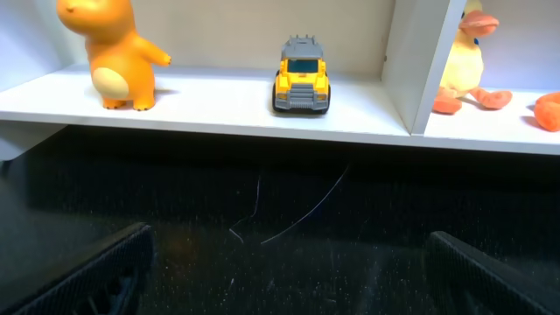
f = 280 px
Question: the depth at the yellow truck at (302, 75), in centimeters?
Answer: 29.1

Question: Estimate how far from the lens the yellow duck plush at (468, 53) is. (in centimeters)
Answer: 31.9

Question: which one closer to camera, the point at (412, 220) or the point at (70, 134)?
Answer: point at (412, 220)

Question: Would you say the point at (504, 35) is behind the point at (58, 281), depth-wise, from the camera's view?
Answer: yes

